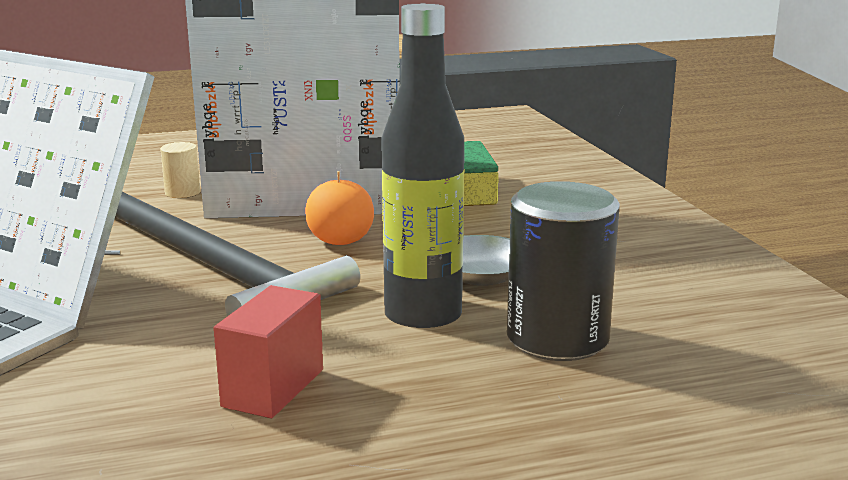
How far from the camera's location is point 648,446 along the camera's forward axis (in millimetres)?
604

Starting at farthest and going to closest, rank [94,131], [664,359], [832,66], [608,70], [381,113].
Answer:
[832,66], [608,70], [381,113], [94,131], [664,359]

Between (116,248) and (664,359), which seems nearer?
(664,359)

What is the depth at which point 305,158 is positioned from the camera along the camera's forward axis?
95.6 cm

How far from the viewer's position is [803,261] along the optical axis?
281.5 centimetres

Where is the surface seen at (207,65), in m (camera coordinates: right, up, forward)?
(-0.197, 0.159, 0.918)

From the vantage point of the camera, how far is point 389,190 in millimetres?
725

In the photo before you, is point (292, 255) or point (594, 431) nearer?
point (594, 431)

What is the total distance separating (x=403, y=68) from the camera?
70.4 cm

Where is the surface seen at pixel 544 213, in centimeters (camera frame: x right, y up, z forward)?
(8.0, 1.8, 66.7)

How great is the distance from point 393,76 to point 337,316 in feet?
0.88

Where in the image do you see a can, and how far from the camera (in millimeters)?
(561, 269), 674 millimeters

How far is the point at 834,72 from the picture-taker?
485.2 centimetres

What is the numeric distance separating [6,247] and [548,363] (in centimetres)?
42.3

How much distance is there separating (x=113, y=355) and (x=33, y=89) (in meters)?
0.23

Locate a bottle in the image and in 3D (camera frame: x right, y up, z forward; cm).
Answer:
(423, 182), at (0.0, 4.0, 71.0)

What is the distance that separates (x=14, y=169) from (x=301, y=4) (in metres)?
0.29

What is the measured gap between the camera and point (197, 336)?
73.9 cm

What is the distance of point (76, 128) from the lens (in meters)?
0.76
